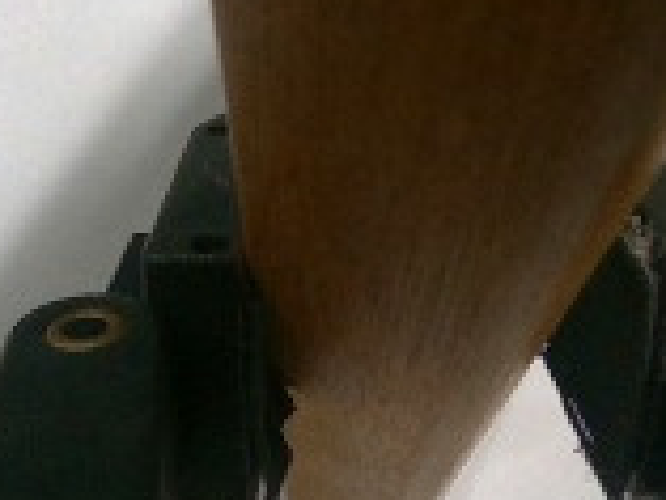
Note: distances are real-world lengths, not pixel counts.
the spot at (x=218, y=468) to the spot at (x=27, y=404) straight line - 2.4 cm
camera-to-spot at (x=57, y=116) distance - 22.3 cm
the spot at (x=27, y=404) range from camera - 6.4 cm
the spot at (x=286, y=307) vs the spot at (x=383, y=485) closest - the spot at (x=286, y=307)
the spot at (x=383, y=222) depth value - 6.4 cm
